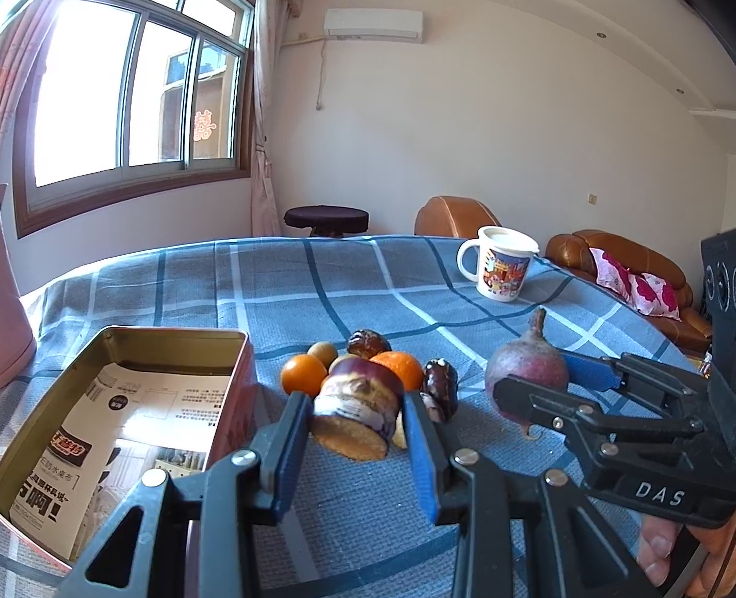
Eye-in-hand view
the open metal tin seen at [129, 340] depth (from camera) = 208 millimeters.
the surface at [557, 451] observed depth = 182 millimeters.
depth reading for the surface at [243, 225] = 2180 millimeters.
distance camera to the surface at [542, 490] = 59 millimeters.
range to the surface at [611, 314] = 349 millimeters.
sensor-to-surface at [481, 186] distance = 2283 millimeters.
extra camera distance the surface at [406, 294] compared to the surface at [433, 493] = 360 millimeters.
